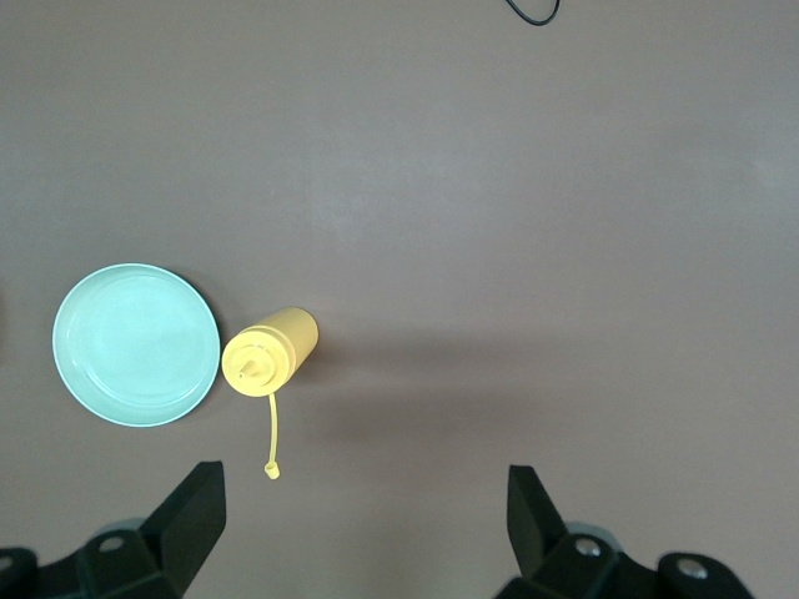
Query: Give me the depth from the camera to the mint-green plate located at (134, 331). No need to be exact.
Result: 59 cm from the camera.
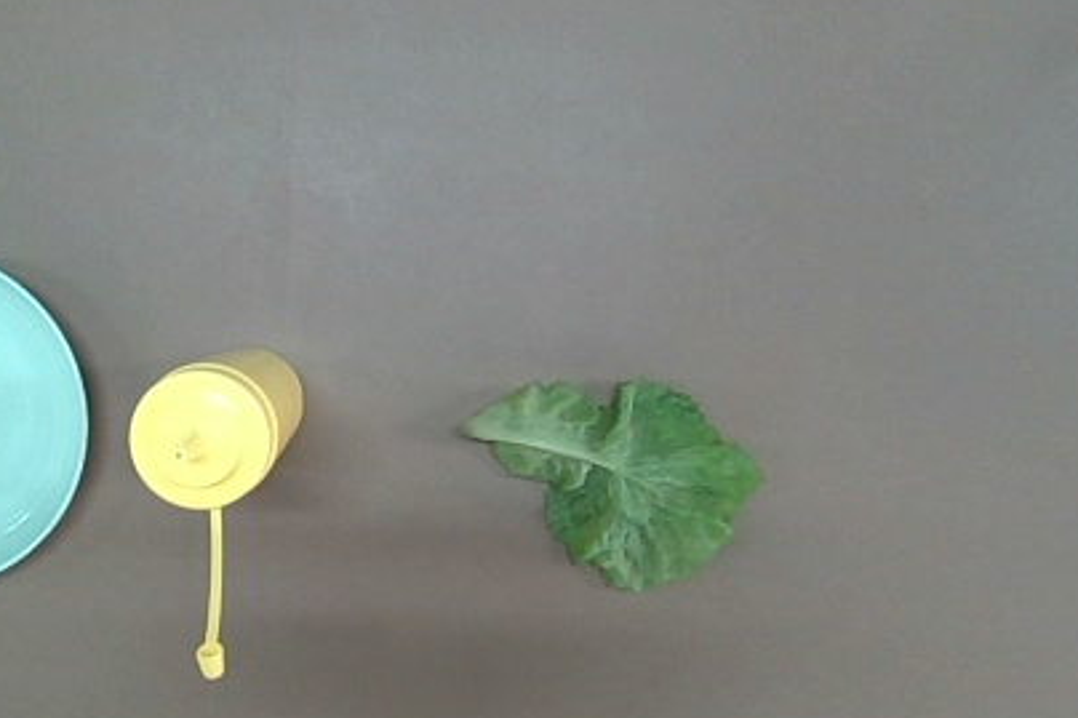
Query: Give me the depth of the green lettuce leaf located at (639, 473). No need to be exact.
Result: 60 cm from the camera.
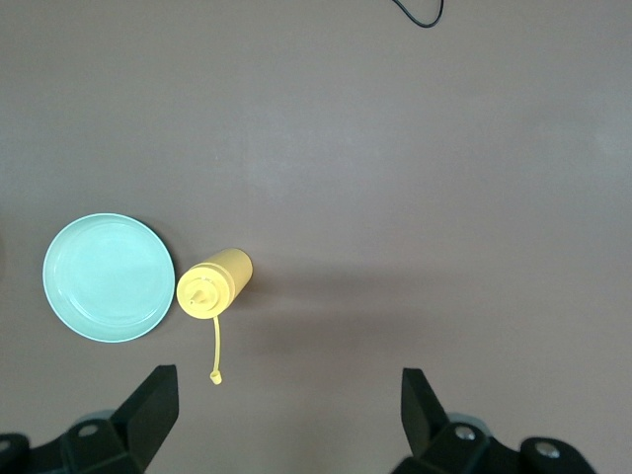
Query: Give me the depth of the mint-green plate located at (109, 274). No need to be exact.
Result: 59 cm from the camera.
